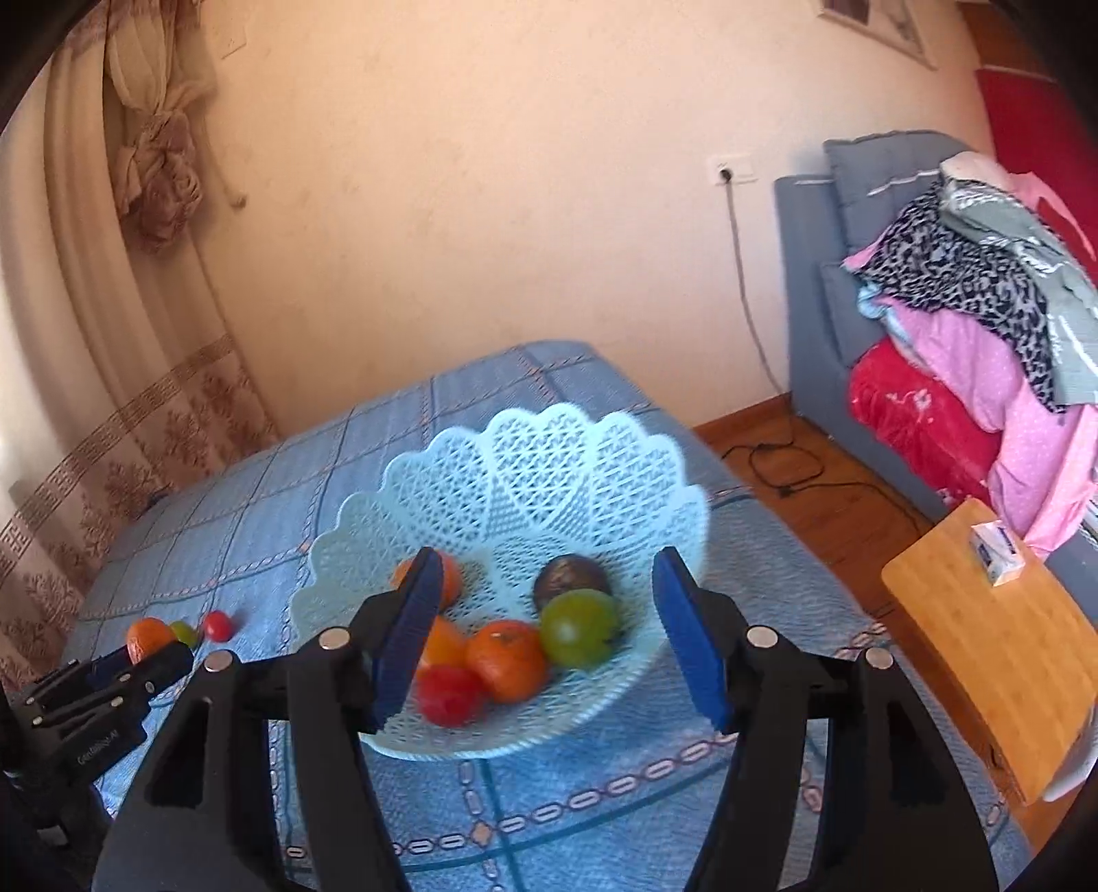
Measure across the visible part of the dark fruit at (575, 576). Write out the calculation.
True span ≈ 3.4 cm
Edge pixels: (533, 588), (602, 570)
Apparent span = √((602 - 533)² + (588 - 570)²) = 71 px
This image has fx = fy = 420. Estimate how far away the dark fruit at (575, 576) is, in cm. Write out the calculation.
Depth = focal length × true span / apparent span = 420 × 3.4 / 71 = 20.1 cm
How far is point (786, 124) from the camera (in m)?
0.907
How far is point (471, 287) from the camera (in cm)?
104.0
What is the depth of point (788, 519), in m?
1.066
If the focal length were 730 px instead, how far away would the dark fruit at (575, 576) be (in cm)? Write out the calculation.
Depth = focal length × true span / apparent span = 730 × 3.4 / 71 = 35.0 cm
